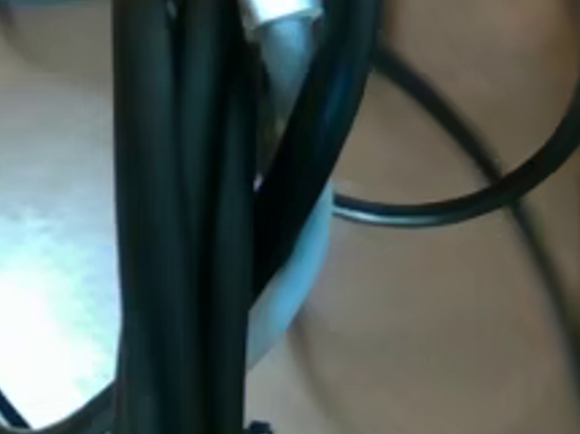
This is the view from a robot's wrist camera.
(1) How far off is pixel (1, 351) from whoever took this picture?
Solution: 23.8 cm
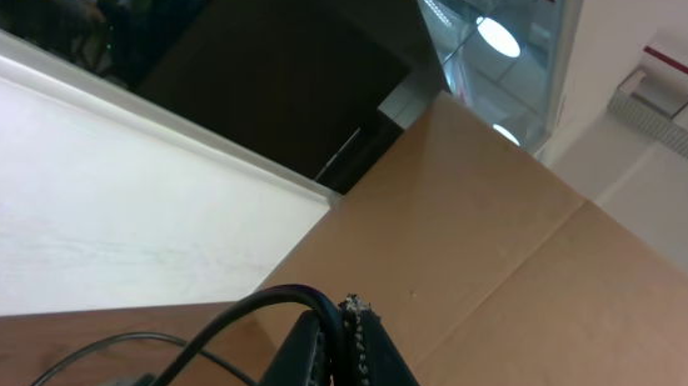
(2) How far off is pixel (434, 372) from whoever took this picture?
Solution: 90.2 cm
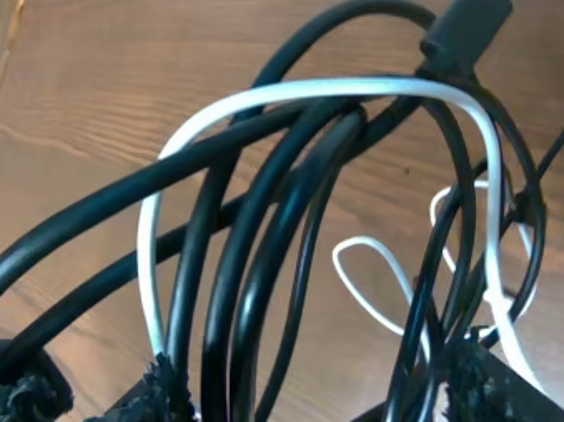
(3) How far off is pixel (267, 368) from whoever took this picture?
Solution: 43.5 cm
